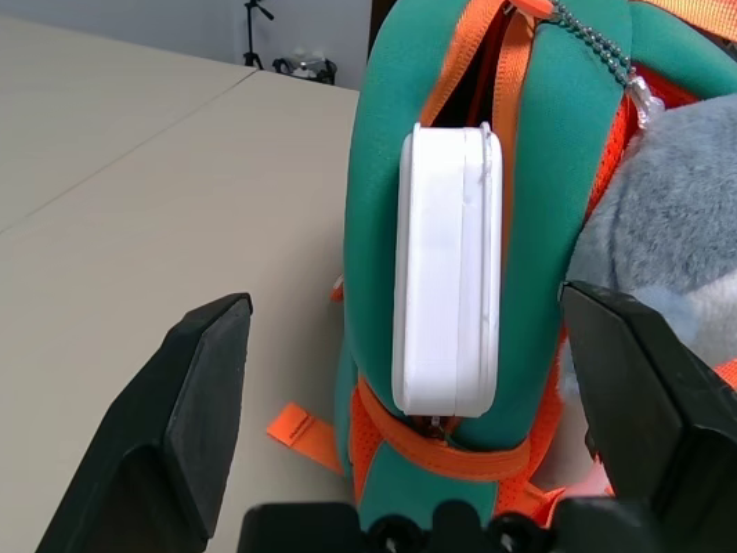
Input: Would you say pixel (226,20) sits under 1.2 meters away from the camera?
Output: No.
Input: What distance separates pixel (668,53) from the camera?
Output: It's 0.159 meters away.
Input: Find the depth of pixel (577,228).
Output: Around 0.154 meters.
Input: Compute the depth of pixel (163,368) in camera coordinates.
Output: Estimated at 0.089 meters.
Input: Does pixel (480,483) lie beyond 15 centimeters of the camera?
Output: Yes.
